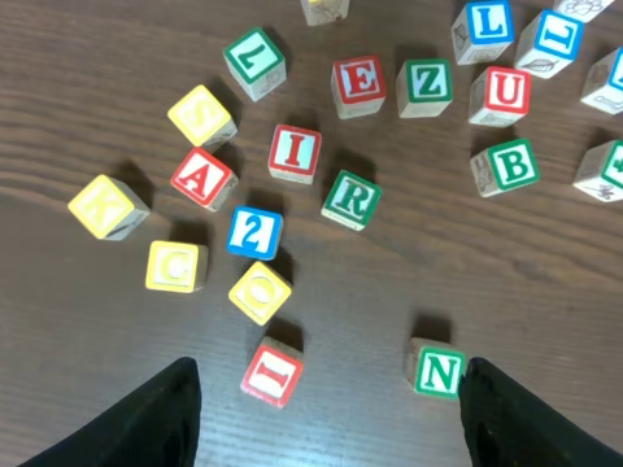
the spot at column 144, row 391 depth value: 8 cm
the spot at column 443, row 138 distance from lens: 30 cm
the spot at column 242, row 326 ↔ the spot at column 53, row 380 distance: 13 cm
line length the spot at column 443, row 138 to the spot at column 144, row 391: 28 cm
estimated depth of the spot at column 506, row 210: 30 cm
